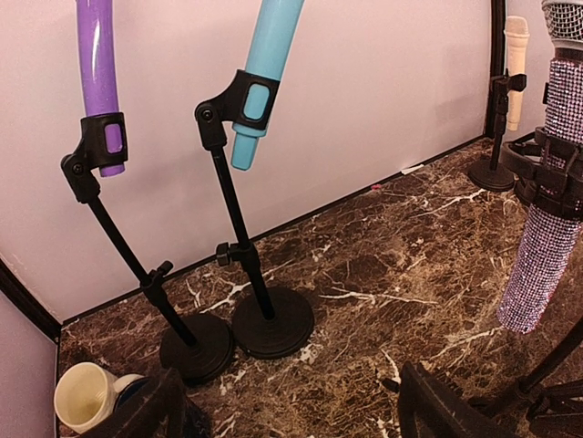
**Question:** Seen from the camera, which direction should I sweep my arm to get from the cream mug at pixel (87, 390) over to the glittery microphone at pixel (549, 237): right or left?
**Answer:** right

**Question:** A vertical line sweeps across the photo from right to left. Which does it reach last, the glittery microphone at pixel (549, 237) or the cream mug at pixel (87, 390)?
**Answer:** the cream mug

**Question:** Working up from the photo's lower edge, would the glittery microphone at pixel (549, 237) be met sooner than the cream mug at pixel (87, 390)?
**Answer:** no

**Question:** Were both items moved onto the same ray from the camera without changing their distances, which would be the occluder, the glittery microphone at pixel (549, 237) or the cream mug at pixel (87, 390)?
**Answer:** the glittery microphone

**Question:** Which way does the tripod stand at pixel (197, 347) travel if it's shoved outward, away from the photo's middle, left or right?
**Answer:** left

